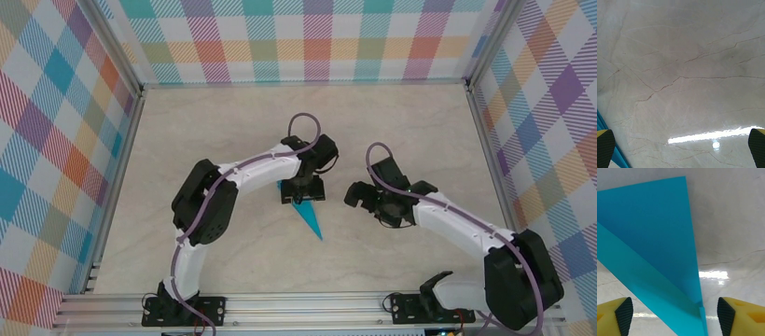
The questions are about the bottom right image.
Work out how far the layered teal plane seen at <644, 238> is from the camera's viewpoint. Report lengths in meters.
0.092 m

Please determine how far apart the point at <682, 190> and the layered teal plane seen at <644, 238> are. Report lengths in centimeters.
4.0 cm

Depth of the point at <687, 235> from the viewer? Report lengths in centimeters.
9.6 cm

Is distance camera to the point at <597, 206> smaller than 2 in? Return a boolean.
false

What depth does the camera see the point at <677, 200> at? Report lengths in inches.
3.4 in

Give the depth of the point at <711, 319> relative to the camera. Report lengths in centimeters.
13.5 cm

